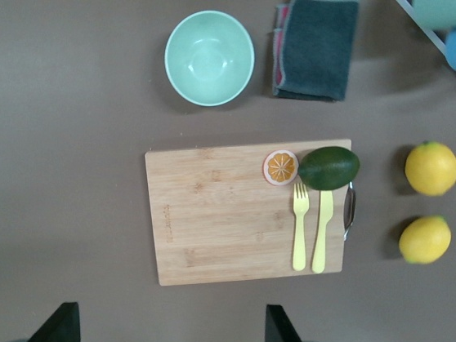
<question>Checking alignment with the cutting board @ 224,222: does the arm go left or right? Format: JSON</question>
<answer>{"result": "right"}</answer>
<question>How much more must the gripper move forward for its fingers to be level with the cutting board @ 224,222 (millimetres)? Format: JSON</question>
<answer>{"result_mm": 369}</answer>
